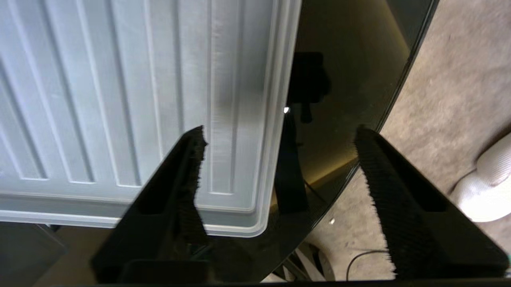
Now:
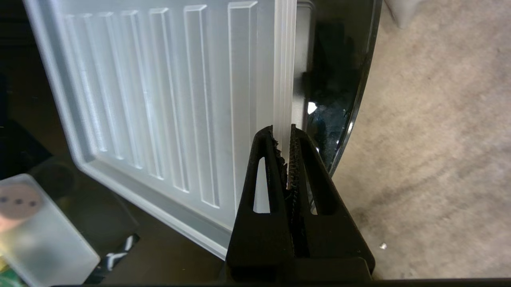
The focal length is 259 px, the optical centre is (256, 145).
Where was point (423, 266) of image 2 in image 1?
[364, 234]
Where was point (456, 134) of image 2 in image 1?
[405, 116]
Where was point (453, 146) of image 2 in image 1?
[401, 128]
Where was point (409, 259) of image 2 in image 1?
[353, 230]
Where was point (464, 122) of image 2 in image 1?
[413, 106]
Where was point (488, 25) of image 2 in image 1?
[445, 11]
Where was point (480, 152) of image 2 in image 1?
[422, 133]
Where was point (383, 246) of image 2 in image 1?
[332, 221]
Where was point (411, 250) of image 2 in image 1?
[356, 223]
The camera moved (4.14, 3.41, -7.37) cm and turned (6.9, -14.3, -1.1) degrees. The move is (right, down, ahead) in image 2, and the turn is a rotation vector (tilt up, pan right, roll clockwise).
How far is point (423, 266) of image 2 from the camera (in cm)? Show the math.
Same point in image 1: (364, 234)
Lens distortion: small
Corrected for the turn = (364, 234) rotated by (-6.9, 14.3, 1.1) degrees = (458, 292)
Shift in x = 458 - 423 = 35 px
Pixels from centre = 458 - 256 = 202 px
Depth = (focal length * move right - pixels from centre * move ahead) / shift = (259 * 4.14 - 202 * (-7.37)) / 35 = (1072.26 - (-1488.74)) / 35 = 2561 / 35 = 73.2 cm
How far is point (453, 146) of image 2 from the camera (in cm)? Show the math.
Same point in image 1: (401, 128)
Lens distortion: small
Corrected for the turn = (401, 128) rotated by (-6.9, 14.3, 1.1) degrees = (502, 163)
Shift in x = 502 - 453 = 49 px
Pixels from centre = 502 - 256 = 246 px
Depth = (focal length * move right - pixels from centre * move ahead) / shift = (259 * 4.14 - 246 * (-7.37)) / 49 = (1072.26 - (-1813.02)) / 49 = 2885.28 / 49 = 58.9 cm
